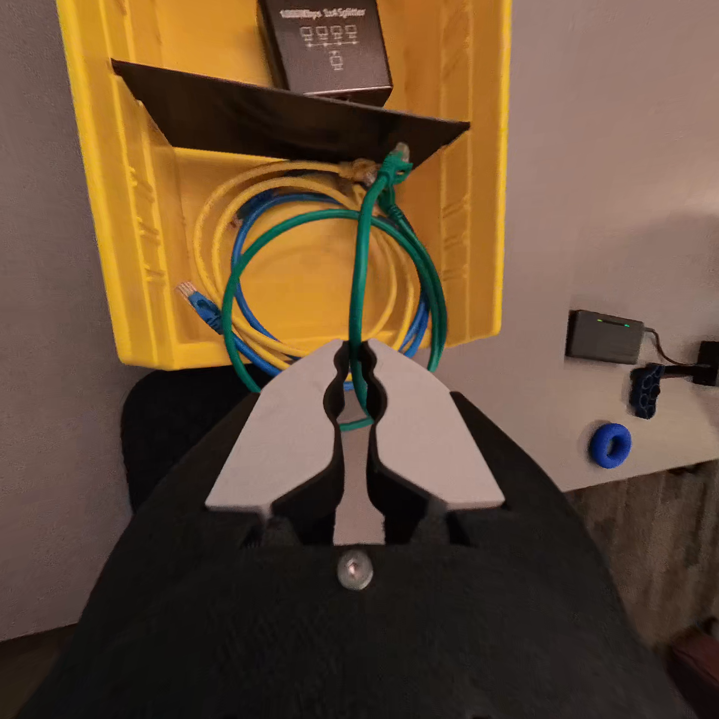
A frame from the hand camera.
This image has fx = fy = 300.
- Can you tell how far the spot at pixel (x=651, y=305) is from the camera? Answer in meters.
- 0.432 m
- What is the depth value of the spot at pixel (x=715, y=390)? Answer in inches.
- 20.3 in
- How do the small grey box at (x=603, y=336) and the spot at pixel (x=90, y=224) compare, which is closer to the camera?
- the spot at pixel (x=90, y=224)
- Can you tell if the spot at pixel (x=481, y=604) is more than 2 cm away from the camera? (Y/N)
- Y
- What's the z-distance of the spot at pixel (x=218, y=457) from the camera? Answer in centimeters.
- 7.5 cm
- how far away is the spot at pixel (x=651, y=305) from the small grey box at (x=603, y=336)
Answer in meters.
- 0.120 m
